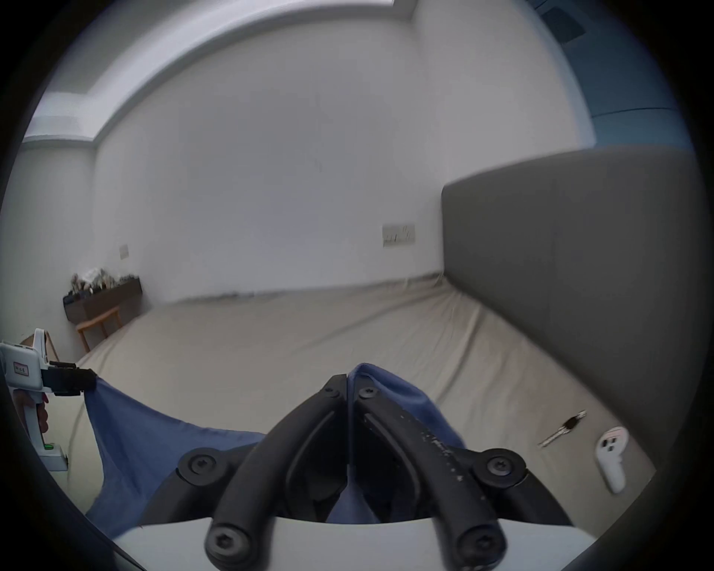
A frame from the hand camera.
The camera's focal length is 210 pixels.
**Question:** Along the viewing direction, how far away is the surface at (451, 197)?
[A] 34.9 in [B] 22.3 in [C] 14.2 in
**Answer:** [A]

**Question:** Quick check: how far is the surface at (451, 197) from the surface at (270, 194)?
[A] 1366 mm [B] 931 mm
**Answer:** [B]

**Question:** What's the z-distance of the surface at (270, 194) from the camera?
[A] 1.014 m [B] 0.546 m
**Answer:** [A]

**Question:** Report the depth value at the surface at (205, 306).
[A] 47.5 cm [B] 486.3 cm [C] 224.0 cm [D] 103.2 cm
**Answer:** [D]

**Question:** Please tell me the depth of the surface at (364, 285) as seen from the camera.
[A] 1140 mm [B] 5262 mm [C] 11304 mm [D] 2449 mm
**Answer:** [A]

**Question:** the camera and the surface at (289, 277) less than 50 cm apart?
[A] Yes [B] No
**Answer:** [B]

